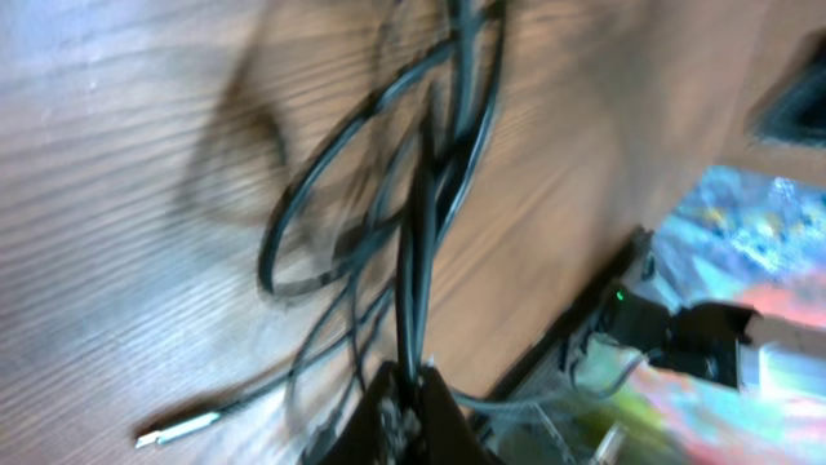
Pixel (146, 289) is 0.0 cm above the work surface.
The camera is 15.0 cm above the work surface.
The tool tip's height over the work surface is 10.3 cm.
